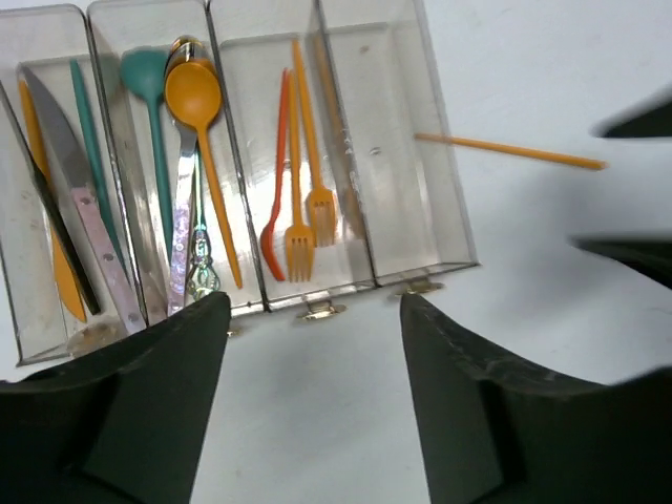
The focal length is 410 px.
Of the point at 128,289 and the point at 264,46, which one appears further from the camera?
the point at 264,46

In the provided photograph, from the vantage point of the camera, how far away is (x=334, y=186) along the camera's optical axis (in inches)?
13.89

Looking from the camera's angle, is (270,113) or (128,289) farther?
(270,113)

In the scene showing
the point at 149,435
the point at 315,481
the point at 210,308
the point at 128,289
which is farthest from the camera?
the point at 315,481

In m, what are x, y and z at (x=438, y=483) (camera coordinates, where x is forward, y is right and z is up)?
(0.098, 0.027, -0.055)

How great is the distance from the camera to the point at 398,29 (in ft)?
1.206

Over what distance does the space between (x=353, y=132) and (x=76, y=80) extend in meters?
0.225

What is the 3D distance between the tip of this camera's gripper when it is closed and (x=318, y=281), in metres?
0.199

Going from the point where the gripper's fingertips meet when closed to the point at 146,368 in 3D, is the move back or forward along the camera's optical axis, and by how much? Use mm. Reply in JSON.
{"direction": "back", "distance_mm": 65}

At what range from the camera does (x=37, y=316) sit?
27.7 cm

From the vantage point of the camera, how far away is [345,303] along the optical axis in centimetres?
35.4

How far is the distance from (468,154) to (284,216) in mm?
178

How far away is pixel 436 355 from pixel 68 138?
0.322 m

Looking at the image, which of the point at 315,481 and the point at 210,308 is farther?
the point at 315,481

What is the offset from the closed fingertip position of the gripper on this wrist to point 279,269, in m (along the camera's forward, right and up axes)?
(0.192, -0.035, 0.006)

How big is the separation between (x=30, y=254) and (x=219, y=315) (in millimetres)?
229

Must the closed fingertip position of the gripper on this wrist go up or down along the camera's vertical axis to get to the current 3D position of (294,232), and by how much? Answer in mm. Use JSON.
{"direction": "up", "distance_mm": 36}

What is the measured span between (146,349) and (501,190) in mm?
360

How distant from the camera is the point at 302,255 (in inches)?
13.41

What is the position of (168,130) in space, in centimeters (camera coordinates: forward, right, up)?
(33.3, -12.9, 10.2)

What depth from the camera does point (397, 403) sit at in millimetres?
356

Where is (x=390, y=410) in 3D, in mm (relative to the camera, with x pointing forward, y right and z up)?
(355, 54, -133)

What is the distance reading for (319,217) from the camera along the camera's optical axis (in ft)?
1.117

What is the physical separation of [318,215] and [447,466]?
0.868ft

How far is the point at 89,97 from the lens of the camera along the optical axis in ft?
1.064

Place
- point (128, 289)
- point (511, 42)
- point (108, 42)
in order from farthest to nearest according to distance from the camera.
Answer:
point (511, 42) > point (108, 42) > point (128, 289)

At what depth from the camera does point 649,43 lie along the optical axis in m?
0.408
